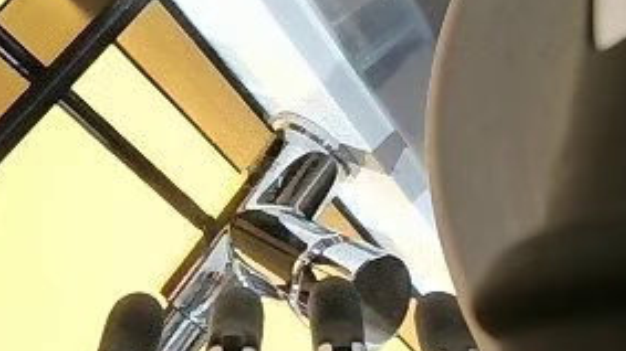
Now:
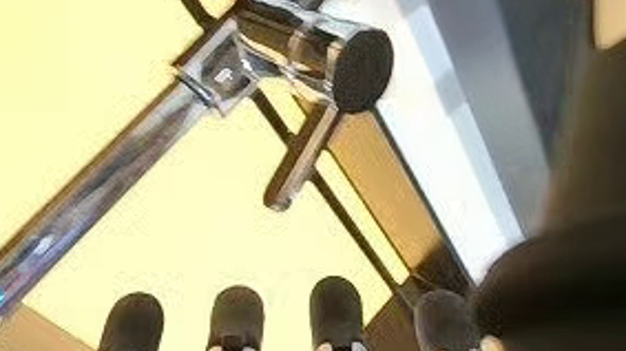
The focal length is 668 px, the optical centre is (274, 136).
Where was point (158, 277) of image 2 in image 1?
out of view
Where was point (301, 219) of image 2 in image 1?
out of view
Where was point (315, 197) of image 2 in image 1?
hidden
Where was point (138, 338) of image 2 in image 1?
on the gripper
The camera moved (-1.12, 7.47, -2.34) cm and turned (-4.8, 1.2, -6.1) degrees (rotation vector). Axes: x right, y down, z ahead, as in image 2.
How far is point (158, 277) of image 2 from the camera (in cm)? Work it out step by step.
Same point in image 1: out of view, so can't triangulate
Depth: about 48.7 cm
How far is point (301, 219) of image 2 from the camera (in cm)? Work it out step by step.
Same point in image 1: out of view, so can't triangulate
Depth: about 54.3 cm
